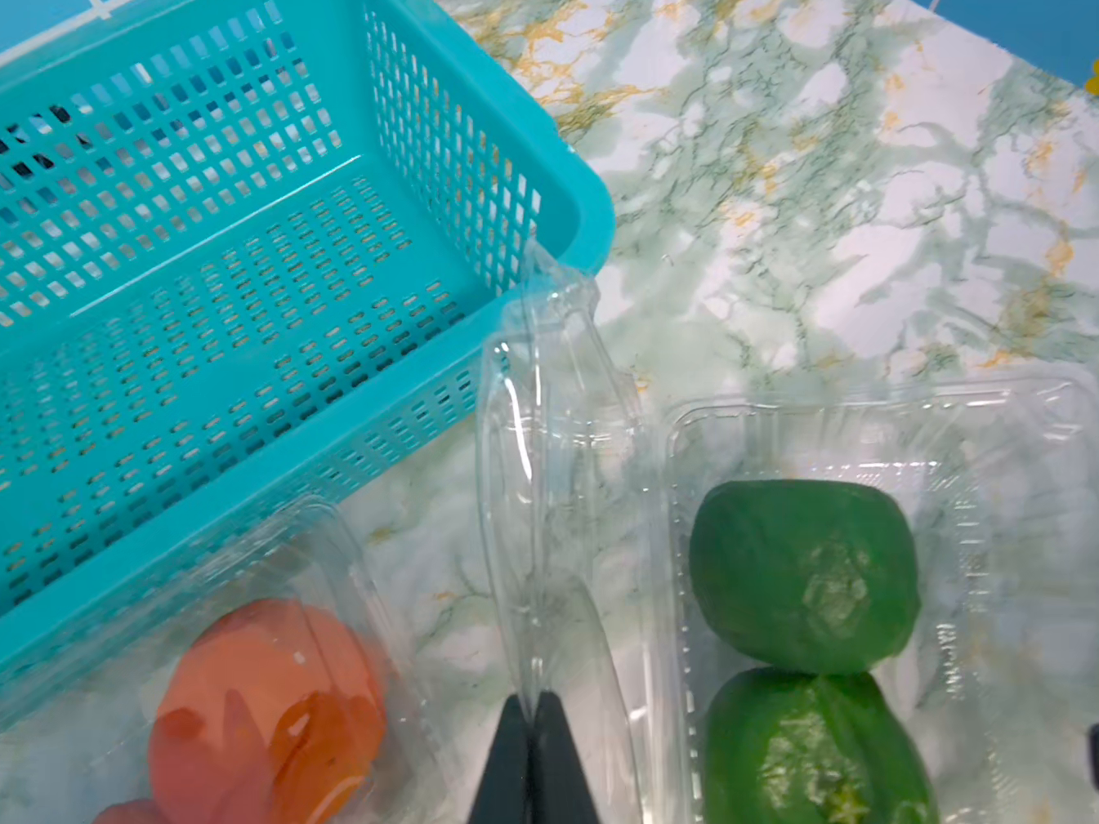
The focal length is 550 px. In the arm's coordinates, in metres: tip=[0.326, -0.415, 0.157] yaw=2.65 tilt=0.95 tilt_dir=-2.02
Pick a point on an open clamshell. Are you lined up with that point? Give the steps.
Open clamshell: at (1068, 463)
Spot straight below the gripper: (545, 720)
Gap right in the image ≈ 0.237 m
Gap up in the image ≈ 0.094 m
Image right, in the arm's axes = (cos(yaw), sin(yaw)) = (cos(2.65), sin(2.65)) = (-0.882, 0.472)
Image up, in the arm's axes = (-sin(yaw), cos(yaw)) = (-0.472, -0.882)
Move = gap right × image right + gap up × image up = 0.237 × (-0.882, 0.472) + 0.094 × (-0.472, -0.882) = (-0.253, 0.029) m
Goal = tip + move = (0.326, -0.415) + (-0.253, 0.029) = (0.073, -0.386) m
Length of the move = √((-0.253)² + 0.029²) = 0.255 m
Lined up (within 0.02 m)? 0.255 ≥ 0.02, so no
